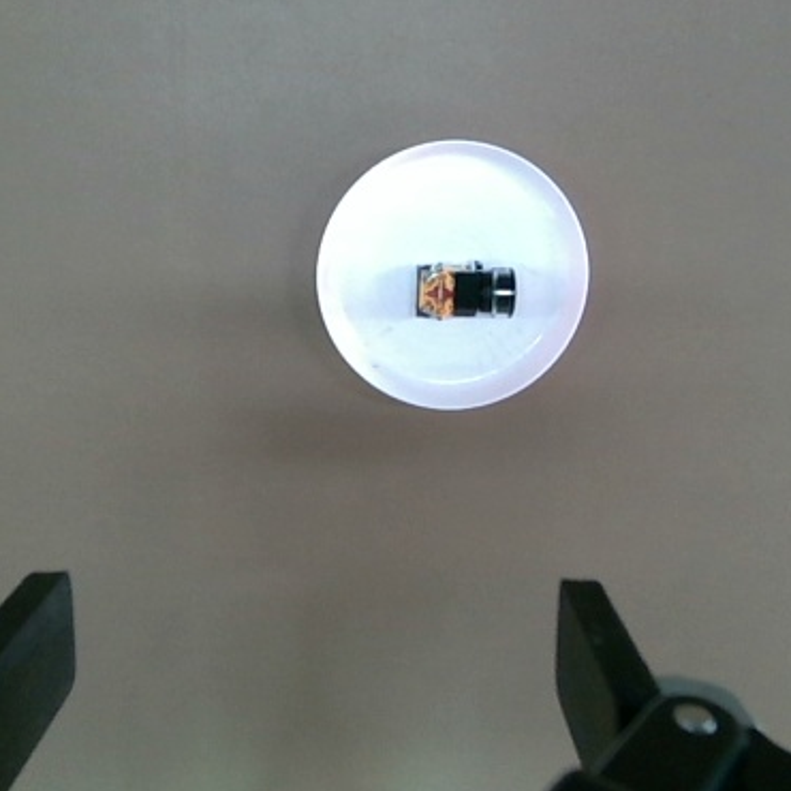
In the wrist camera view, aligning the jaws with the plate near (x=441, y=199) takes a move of 5.9 centimeters right and 8.0 centimeters up.
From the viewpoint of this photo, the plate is 56.8 centimeters away.
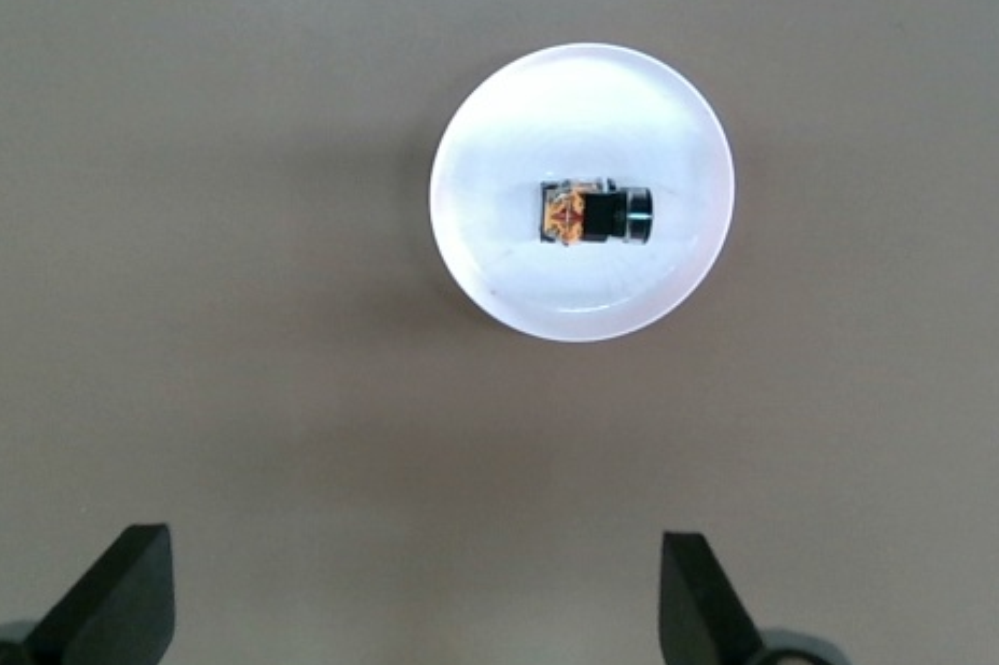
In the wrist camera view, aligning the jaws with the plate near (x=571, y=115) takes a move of 7.0 centimeters right and 10.0 centimeters up.
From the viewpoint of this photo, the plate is 50.7 centimeters away.
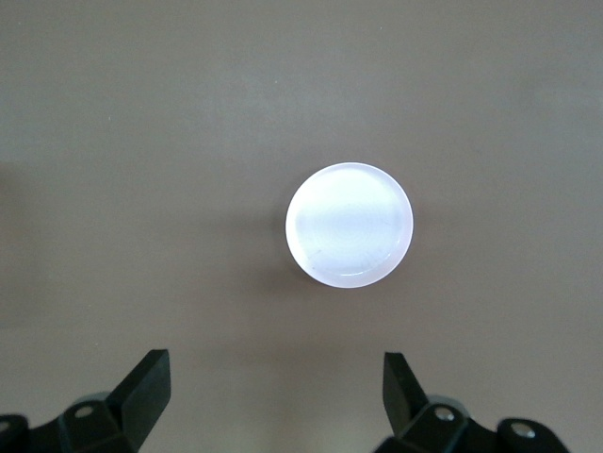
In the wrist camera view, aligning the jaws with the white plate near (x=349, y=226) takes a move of 8.2 centimeters right and 1.8 centimeters up.
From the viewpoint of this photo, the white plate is 54.4 centimeters away.
